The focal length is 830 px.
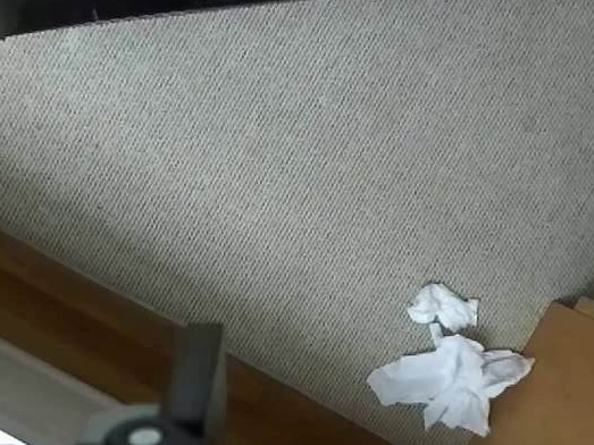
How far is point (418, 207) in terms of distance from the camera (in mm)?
1251

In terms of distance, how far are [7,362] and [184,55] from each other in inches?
20.09

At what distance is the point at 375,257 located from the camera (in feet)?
4.118

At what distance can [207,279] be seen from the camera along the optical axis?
1.247 metres

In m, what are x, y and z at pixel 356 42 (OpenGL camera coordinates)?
(0.085, 0.259, -1.222)

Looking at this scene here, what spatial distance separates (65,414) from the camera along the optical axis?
3.672 feet

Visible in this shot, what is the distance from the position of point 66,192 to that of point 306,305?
393 mm

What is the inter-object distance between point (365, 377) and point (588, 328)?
1.112 feet

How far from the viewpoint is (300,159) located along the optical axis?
123.5cm

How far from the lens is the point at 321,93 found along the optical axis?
1227 millimetres

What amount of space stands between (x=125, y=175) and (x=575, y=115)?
2.197 ft

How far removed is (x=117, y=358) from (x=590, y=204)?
0.751 metres

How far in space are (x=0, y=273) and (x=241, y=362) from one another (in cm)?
38.3

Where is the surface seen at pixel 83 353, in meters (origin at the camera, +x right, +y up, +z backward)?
(-0.324, -0.199, -1.250)

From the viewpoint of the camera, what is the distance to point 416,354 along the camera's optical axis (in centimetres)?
126.7

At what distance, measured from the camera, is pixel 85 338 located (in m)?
1.247

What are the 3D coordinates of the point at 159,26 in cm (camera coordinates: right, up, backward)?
(-19.7, 27.9, -120.6)

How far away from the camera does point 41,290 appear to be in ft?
4.055
